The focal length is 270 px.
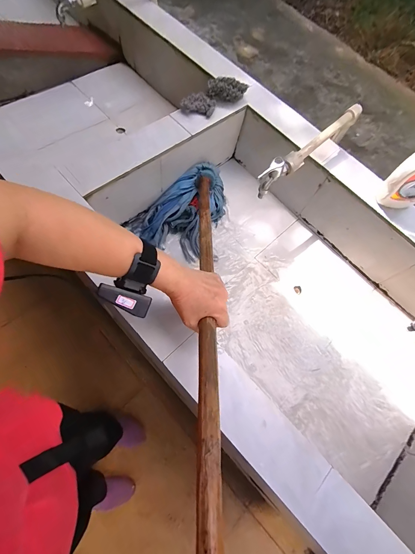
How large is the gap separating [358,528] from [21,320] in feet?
4.11

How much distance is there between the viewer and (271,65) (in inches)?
91.50

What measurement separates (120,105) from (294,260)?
0.80m

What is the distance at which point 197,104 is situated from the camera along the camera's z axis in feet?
2.21

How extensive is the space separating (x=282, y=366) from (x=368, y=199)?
44.7 cm

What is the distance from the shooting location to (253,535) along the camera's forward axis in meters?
0.99

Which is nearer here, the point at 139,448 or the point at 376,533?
the point at 376,533

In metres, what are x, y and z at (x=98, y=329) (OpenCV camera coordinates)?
(-0.469, 0.227, 1.176)

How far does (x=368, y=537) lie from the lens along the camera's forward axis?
16.44 inches

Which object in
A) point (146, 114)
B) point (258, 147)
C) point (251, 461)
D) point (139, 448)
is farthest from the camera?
point (139, 448)

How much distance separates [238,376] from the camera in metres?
0.46

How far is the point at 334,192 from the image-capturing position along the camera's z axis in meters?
0.70

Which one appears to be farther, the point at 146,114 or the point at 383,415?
the point at 146,114

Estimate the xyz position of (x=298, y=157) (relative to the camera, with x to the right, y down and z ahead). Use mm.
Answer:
(189, -248, 571)

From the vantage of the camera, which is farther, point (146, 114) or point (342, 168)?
point (146, 114)

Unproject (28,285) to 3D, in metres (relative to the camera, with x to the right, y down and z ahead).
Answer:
(-0.738, 0.036, 1.129)

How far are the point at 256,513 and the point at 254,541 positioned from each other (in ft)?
0.26

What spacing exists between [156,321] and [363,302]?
60.3 cm

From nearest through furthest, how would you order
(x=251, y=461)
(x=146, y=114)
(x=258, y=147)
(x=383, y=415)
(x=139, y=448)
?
1. (x=251, y=461)
2. (x=383, y=415)
3. (x=258, y=147)
4. (x=146, y=114)
5. (x=139, y=448)

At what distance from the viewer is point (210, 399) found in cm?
30.6

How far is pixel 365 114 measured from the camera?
2121mm

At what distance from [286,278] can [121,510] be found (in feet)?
3.44

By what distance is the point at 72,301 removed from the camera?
1.17m
